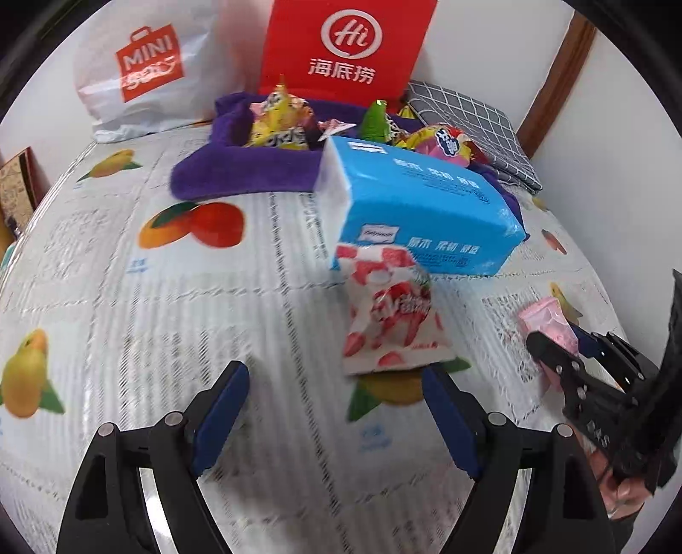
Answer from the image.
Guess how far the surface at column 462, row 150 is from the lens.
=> 23.5 centimeters.
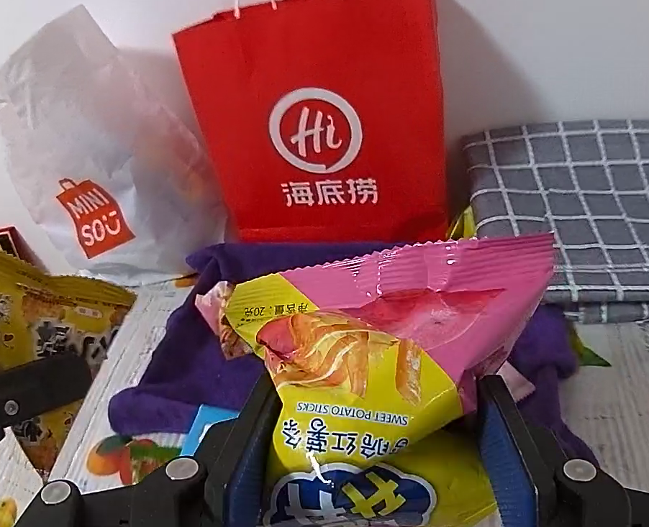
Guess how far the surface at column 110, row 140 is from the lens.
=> 38.3 centimeters.
